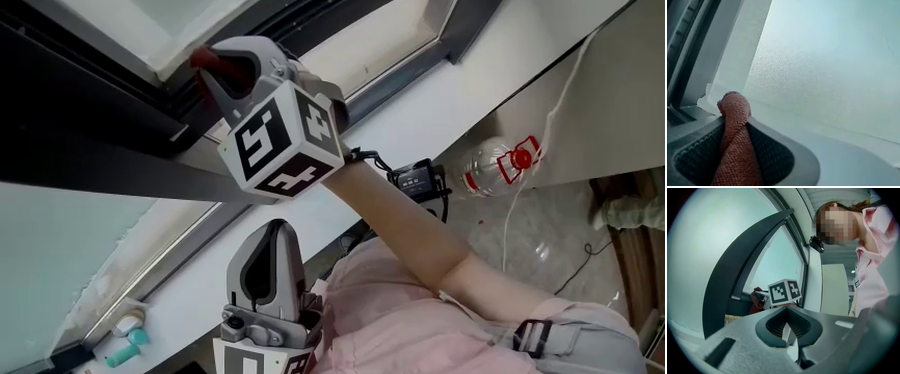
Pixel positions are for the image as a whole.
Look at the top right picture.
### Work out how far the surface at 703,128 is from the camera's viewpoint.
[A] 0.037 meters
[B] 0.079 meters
[B] 0.079 meters

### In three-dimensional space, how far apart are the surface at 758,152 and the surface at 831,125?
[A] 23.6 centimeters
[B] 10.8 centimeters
[B] 10.8 centimeters

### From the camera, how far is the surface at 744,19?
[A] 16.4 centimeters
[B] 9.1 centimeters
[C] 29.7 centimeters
[A] 16.4 centimeters

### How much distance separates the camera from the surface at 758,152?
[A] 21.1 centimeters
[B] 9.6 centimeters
[B] 9.6 centimeters

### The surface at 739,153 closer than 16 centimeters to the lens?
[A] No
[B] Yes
[B] Yes

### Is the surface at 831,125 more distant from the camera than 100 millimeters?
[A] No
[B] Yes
[B] Yes

